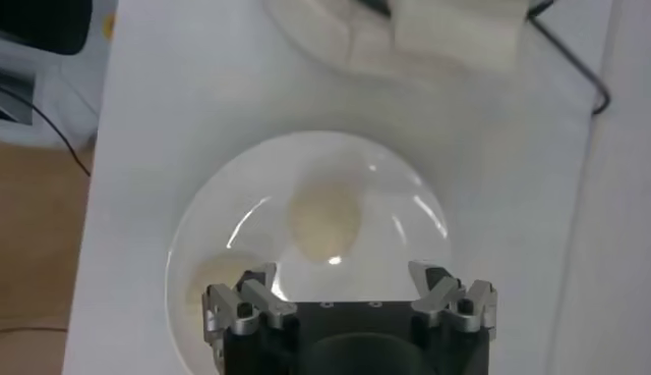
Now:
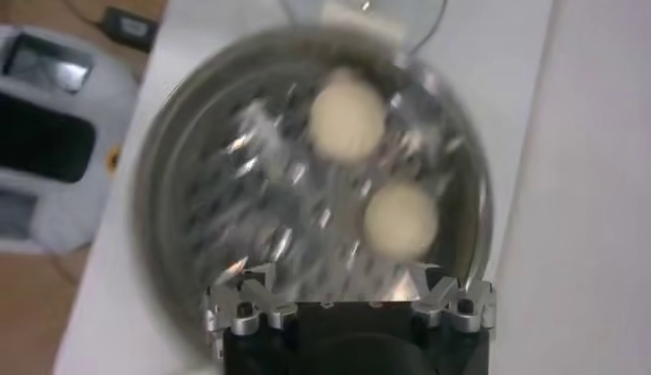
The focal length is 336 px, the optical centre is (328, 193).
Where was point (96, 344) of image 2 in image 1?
[142, 123]
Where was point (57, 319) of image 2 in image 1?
[79, 231]
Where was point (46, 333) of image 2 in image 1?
[70, 246]
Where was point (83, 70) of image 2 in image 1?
out of view
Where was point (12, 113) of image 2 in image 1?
out of view
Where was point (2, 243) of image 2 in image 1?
[4, 131]
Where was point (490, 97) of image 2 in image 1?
out of view
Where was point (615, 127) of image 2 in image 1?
out of view
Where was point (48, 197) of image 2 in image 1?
[47, 74]
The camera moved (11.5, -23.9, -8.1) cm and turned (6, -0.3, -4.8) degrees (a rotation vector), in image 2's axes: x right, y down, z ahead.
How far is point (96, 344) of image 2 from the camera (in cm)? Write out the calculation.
Match in image 1: (142, 123)
Lens distortion: small
Without the rotation = (142, 123) rotated by (-6, 0.3, 4.8) degrees = (153, 144)
Shift in y = 144 − 344 = -200 px
Pixels from centre = 144 − 193 = -49 px
Depth = (focal length × move down − pixels from centre × move ahead) ÷ shift = (336 × (-23.9) − (-49) × (-8.1)) ÷ (-200) = (-8030.4 − 396.9) ÷ (-200) = -8427.3 ÷ (-200) = 42.1 cm
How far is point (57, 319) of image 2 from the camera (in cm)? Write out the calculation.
Match in image 1: (79, 231)
Lens distortion: small
Without the rotation = (79, 231) rotated by (-6, 0.3, 4.8) degrees = (74, 246)
Shift in y = 246 − 319 = -73 px
Pixels from centre = 246 − 193 = 53 px
Depth = (focal length × move down − pixels from centre × move ahead) ÷ shift = (336 × (-23.9) − 53 × (-8.1)) ÷ (-73) = (-8030.4 − (-429.3)) ÷ (-73) = -7601.1 ÷ (-73) = 104.1 cm
